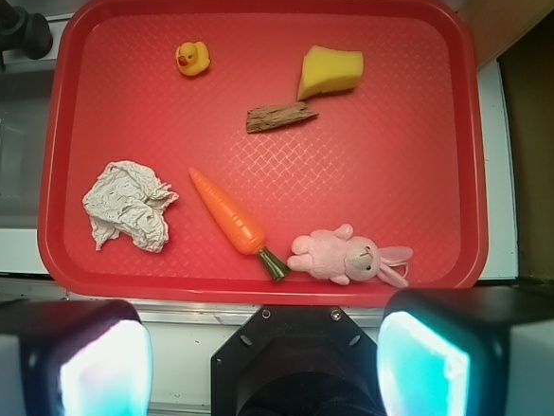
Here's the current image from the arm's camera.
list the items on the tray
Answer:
duck, yellow sponge piece, wood piece, crumpled paper, carrot, pink bunny
Depth to the yellow sponge wedge @ (331, 73), please. Report lengths in mm. Leave out the unit.
Answer:
284
What's the depth to the brown wood chip @ (278, 117) (mm)? Leave out the unit.
Answer:
289
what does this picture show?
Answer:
A red tray seen from above with a few small toys, a yellow sponge piece, a bit of wood and some white paper on it, with a black gripper at the bottom edge.
In this photo, does the yellow rubber duck @ (191, 57) lie less than 400 millimetres from the point the shot was taken from?
Answer:
Yes.
What's the camera depth reading for the white paper @ (131, 206) (mm)? Leave out the unit.
Answer:
264
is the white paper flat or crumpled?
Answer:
crumpled
